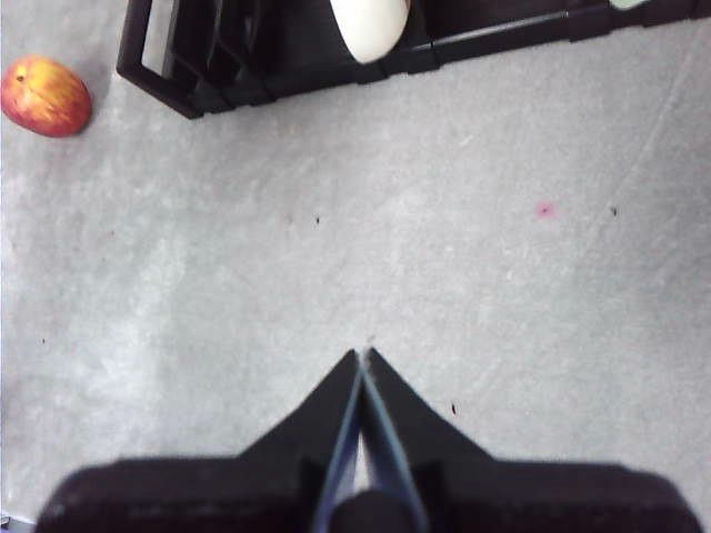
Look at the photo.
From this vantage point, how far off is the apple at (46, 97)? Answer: approximately 465 mm
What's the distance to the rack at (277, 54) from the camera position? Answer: approximately 419 mm
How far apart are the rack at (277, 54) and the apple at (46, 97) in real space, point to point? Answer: approximately 228 mm
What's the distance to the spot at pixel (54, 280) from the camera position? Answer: approximately 496 mm
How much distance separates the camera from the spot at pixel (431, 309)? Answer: approximately 331 mm
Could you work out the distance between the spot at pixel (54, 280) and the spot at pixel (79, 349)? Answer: approximately 83 mm
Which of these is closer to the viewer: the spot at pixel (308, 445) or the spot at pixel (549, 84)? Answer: the spot at pixel (308, 445)
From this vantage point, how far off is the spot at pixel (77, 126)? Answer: approximately 505 mm
